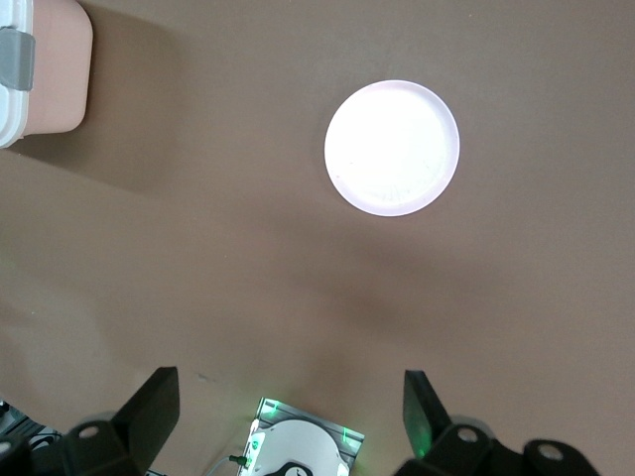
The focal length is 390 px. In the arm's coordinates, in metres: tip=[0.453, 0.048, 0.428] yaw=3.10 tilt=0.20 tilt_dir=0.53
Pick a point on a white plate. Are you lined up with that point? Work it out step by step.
White plate: at (393, 148)
Going straight down, the gripper lands at: (358, 215)
Error right in the picture ≈ 0.048 m
Error up in the picture ≈ 0.099 m
Picture right, in the arm's axes = (cos(yaw), sin(yaw)) = (cos(3.10), sin(3.10)) = (-0.999, 0.042)
Picture up, in the arm's axes = (-sin(yaw), cos(yaw)) = (-0.042, -0.999)
Move = error right × picture right + error up × picture up = 0.048 × (-0.999, 0.042) + 0.099 × (-0.042, -0.999) = (-0.052, -0.097) m
Goal = tip + move = (0.453, 0.048) + (-0.052, -0.097) = (0.401, -0.049) m
Distance to move = √((-0.052)² + (-0.097)²) = 0.110 m
Lined up (within 0.02 m)? 0.110 ≥ 0.02, so no
